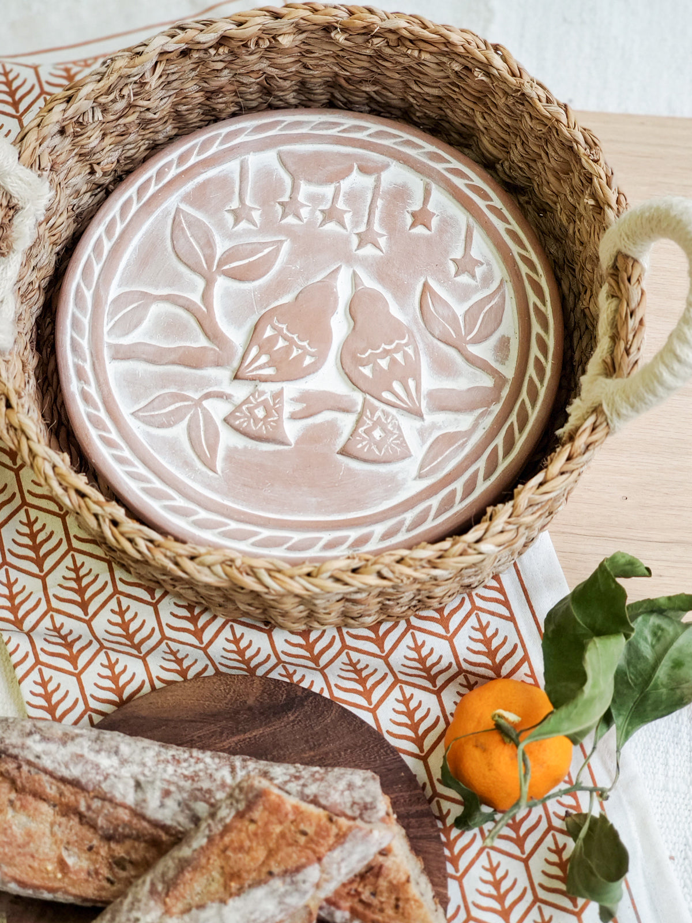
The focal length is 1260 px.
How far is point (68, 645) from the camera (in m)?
0.610
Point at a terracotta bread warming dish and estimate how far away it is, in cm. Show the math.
Location: (308, 335)
Edge pixels: (57, 339), (559, 335)
Apparent size = √((559 − 57)² + (339 − 335)²) = 502 px
True size ≈ 24.0 cm
Depth = focal length × true size / apparent size = 1260 × 24.0 / 502 = 60.2 cm
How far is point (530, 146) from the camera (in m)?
0.610
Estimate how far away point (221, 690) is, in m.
0.595
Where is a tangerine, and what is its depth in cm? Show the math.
Location: (498, 752)
Edge pixels: (477, 686), (530, 798)
Apparent size = √((530 − 477)² + (798 − 686)²) = 124 px
True size ≈ 5.5 cm
Depth = focal length × true size / apparent size = 1260 × 5.5 / 124 = 55.9 cm
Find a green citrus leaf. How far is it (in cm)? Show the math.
Location: (579, 638)
Edge pixels: (560, 732), (619, 551)
Apparent size = √((619 − 560)² + (732 − 551)²) = 190 px
True size ≈ 8.3 cm
Depth = focal length × true size / apparent size = 1260 × 8.3 / 190 = 55.0 cm
